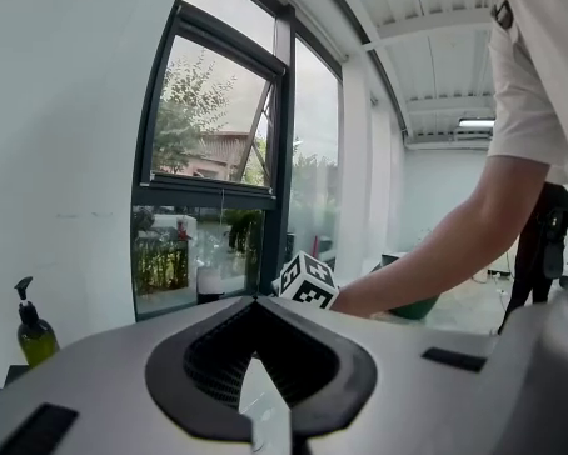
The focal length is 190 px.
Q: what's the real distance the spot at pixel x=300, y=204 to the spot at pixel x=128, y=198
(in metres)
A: My estimate is 1.372 m.
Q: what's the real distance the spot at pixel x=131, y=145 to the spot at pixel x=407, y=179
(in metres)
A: My estimate is 4.793 m.
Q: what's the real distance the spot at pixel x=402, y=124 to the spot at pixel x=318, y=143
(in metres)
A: My estimate is 2.849 m.
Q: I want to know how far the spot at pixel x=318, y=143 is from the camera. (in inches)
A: I'd estimate 64.3 in.
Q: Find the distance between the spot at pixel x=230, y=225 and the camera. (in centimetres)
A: 107.9 cm from the camera.
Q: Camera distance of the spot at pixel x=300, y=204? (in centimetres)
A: Approximately 159.4 cm.
